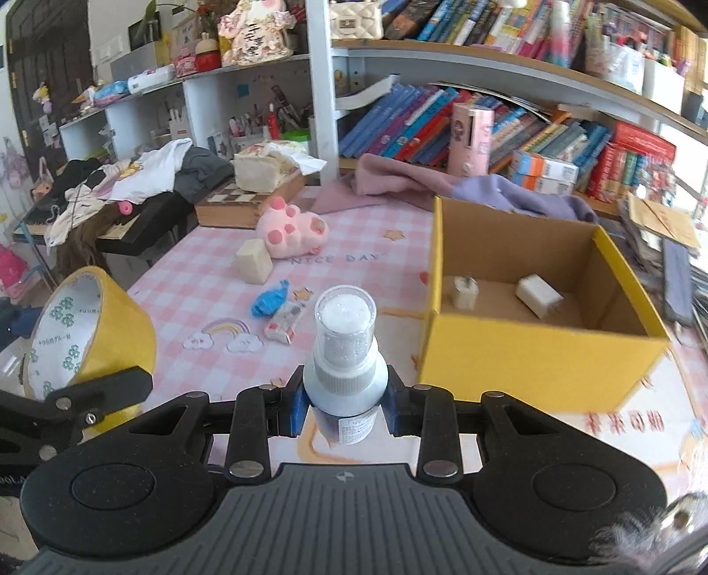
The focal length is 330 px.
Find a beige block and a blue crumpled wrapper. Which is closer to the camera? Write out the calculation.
Beige block: pixel (255, 261), depth ≈ 43.7 cm
Blue crumpled wrapper: pixel (270, 301), depth ≈ 39.6 cm
Depths: 39.6 < 43.7
Closer to the camera: blue crumpled wrapper
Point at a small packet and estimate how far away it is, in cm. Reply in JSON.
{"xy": [286, 323], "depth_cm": 38.1}
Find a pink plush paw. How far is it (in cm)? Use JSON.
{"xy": [294, 230], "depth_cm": 46.6}
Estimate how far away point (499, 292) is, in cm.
42.3
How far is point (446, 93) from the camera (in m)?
0.596
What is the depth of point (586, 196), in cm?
61.1
